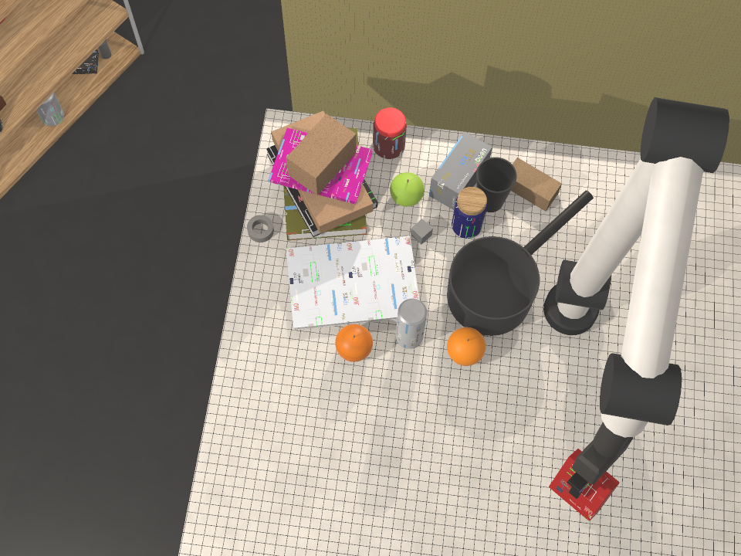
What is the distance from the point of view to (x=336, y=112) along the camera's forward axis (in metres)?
2.72

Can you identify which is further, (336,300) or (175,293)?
(175,293)

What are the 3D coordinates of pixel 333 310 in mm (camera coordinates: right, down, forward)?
(-71, 63, 2051)

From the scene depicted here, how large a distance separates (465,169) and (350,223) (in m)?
0.25

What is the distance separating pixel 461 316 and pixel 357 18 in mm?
753

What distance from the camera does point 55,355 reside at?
2.75 meters

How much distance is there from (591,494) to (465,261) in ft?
2.16

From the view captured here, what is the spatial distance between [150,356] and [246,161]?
0.62 meters

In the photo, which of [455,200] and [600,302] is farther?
[455,200]

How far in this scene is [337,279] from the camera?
6.814 feet

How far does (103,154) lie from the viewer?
9.798ft

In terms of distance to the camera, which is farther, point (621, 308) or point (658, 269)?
point (621, 308)

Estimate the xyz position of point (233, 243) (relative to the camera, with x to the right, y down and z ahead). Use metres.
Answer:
(-0.372, -0.093, 2.883)

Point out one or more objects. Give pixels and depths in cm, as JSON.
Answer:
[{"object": "pot", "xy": [500, 277], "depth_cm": 209.1}, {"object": "book", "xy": [350, 282], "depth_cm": 207.5}]

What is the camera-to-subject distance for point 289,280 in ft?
6.81

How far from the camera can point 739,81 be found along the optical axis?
93.66 inches

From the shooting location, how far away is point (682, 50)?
2.30m

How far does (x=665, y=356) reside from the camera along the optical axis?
132.6 cm
